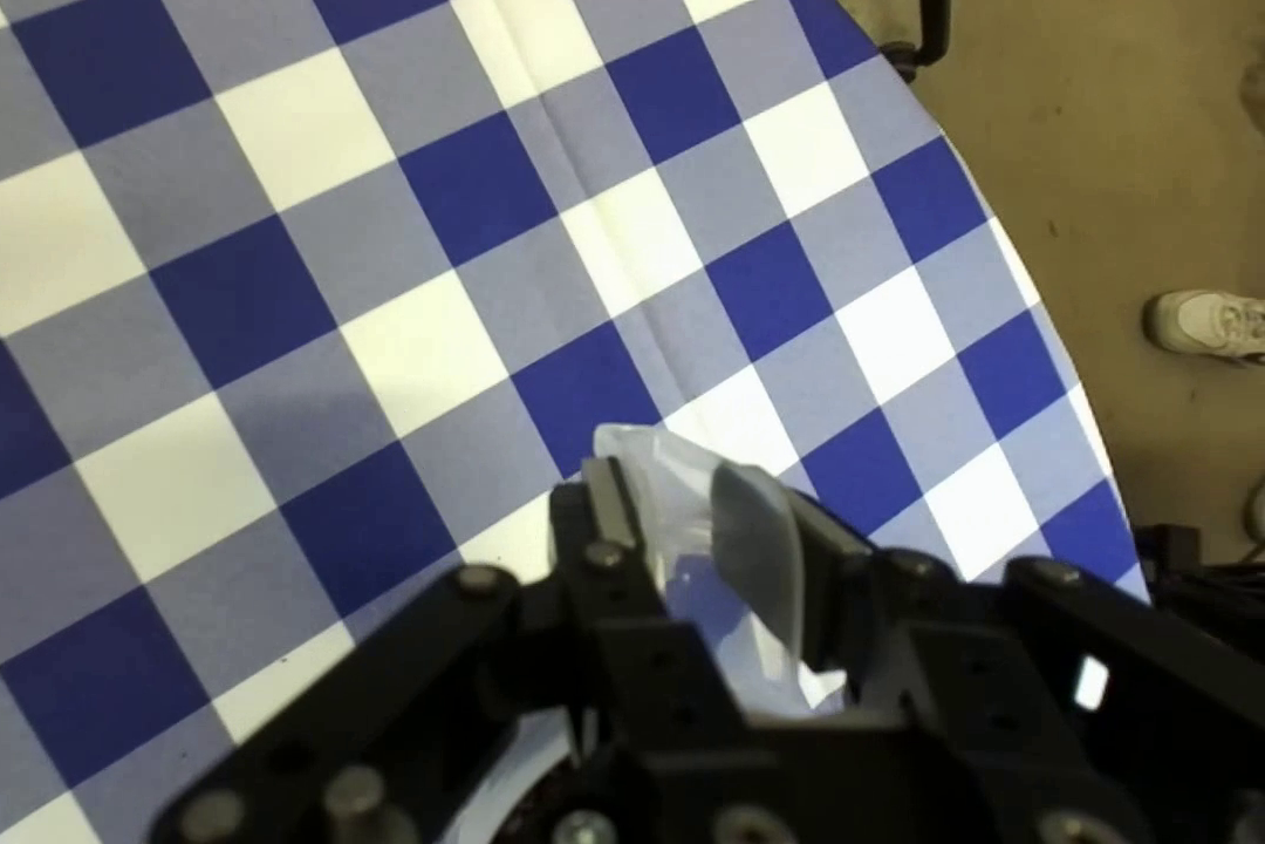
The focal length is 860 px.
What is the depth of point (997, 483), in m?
0.358
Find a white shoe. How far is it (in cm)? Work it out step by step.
Pixel: (1214, 324)
Edges: (1202, 355), (1211, 290)
Size in pixels = √((1211 − 1202)² + (355 − 290)²) = 66 px
Physical size ≈ 11.6 cm
Distance from the camera = focal length × physical size / size in pixels = 860 × 11.6 / 66 = 151.2 cm
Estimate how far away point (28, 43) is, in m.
0.261
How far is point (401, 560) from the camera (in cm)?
28.1
